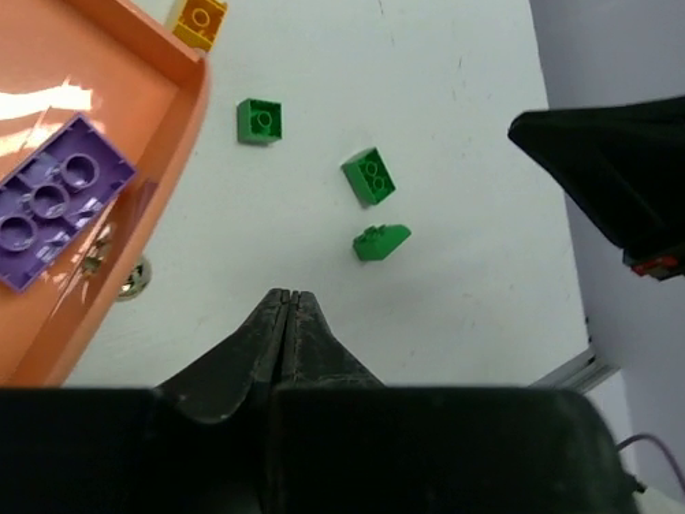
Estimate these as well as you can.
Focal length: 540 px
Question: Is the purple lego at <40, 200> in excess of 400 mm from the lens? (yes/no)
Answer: No.

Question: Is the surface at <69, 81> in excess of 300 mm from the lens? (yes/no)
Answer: No.

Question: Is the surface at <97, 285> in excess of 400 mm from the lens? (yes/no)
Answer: No.

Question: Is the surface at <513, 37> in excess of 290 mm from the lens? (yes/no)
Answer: Yes.

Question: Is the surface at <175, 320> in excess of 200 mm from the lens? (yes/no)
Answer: Yes.

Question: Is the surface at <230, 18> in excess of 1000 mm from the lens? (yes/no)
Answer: No.

